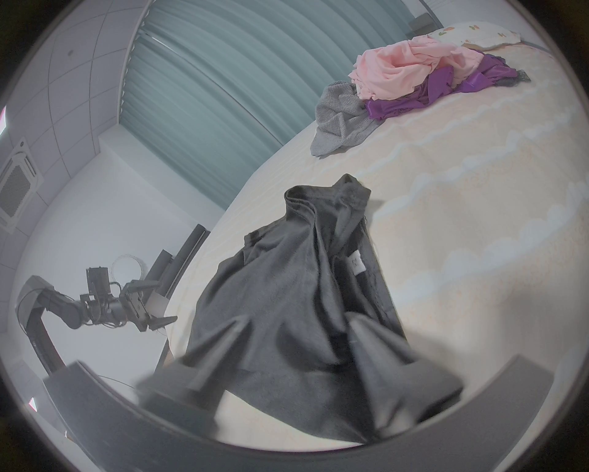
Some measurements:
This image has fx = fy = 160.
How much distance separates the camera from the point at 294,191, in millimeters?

Close to 182 mm.

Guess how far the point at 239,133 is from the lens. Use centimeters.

I'd say 150.9 cm.

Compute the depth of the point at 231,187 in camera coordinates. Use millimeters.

Its depth is about 2171 mm.

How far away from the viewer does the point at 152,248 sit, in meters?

Approximately 1.822 m.

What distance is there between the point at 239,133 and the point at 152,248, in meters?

That's roughly 1.957 m.

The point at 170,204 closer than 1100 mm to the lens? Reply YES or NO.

NO

